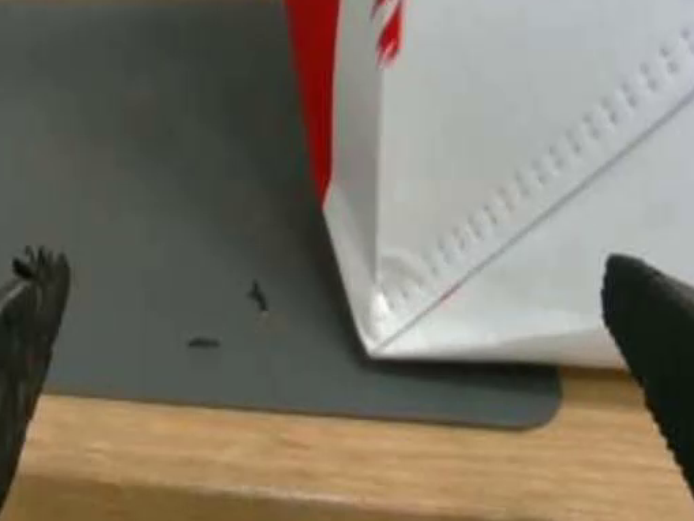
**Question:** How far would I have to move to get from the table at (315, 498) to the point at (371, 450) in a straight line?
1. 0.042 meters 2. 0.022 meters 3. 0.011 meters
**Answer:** 2. 0.022 meters

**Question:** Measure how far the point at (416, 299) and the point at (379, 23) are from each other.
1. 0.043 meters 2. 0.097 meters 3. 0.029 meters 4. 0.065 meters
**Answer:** 4. 0.065 meters

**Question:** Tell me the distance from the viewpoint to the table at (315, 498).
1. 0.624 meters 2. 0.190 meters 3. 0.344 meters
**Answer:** 2. 0.190 meters

